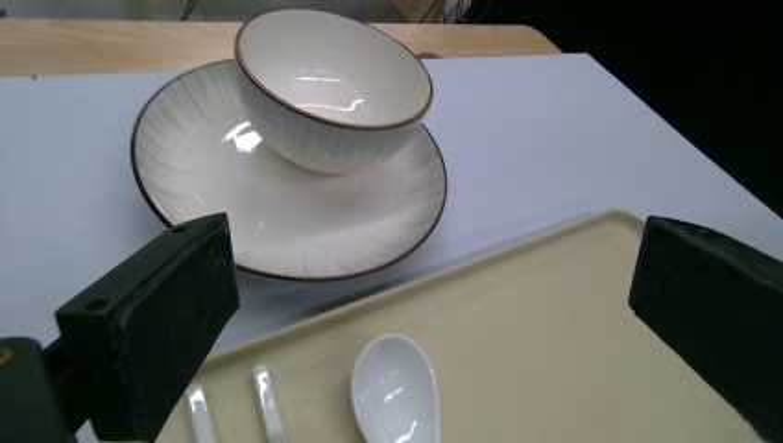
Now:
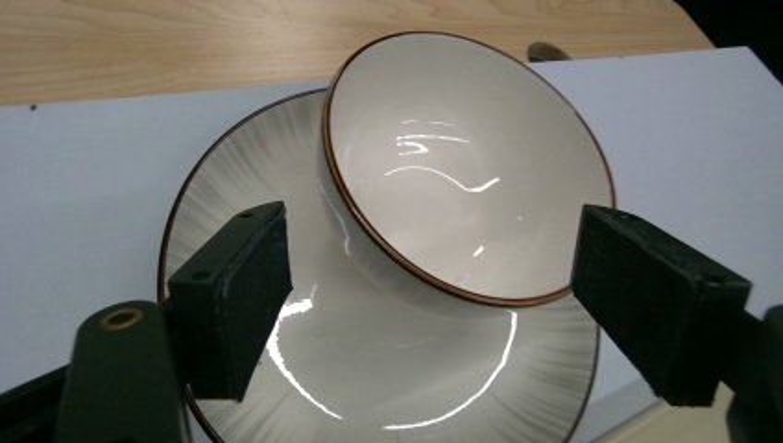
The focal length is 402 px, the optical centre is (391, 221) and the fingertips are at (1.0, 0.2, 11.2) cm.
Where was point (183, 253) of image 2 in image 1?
[147, 159]
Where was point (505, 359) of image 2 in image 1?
[386, 221]
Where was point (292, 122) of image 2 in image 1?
[224, 78]
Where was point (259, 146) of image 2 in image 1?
[200, 90]
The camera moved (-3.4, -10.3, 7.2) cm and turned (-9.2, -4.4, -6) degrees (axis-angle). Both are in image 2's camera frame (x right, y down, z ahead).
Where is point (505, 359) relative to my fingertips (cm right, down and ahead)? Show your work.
In image 1: (386, 221)
Lens distortion: small
Corrected for the turn = (386, 221) rotated by (9.2, 4.4, 6) degrees = (421, 157)
Disparity in y = 157 - 359 = -202 px
Pixels from centre = 157 - 221 = -64 px
Depth = (focal length * move down - pixels from centre * move ahead) / disparity = (402 * (-10.3) - (-64) * 7.2) / (-202) = (-4140.6 - (-460.8)) / (-202) = -3679.8 / (-202) = 18.2 cm
Right of the camera = (x - centre x) * depth / focal length = (505 - 391) * 18.2 / 402 = 5.2 cm
Down from the camera = (y - centre y) * depth / focal length = (359 - 221) * 18.2 / 402 = 6.2 cm
Offset = (right, down, depth) - fingertips = (5.2, 6.2, 18.2) - (1.0, 0.2, 11.2) = (4.2, 6.0, 7.0) cm
Would closing now pinch that exact spot? no
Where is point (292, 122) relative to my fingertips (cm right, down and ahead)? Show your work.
In image 1: (224, 78)
Lens distortion: small
Corrected for the turn = (224, 78) rotated by (9.2, 4.4, 6) degrees = (268, -11)
Disparity in y = -11 - 122 = -133 px
Pixels from centre = -11 - 221 = -232 px
Depth = (focal length * move down - pixels from centre * move ahead) / disparity = (402 * (-10.3) - (-232) * 7.2) / (-133) = (-4140.6 - (-1670.4)) / (-133) = -2470.2 / (-133) = 18.6 cm
Right of the camera = (x - centre x) * depth / focal length = (292 - 391) * 18.6 / 402 = -4.6 cm
Down from the camera = (y - centre y) * depth / focal length = (122 - 221) * 18.6 / 402 = -4.6 cm
Offset = (right, down, depth) - fingertips = (-4.6, -4.6, 18.6) - (1.0, 0.2, 11.2) = (-5.6, -4.8, 7.4) cm
Would closing now pinch that exact spot? no
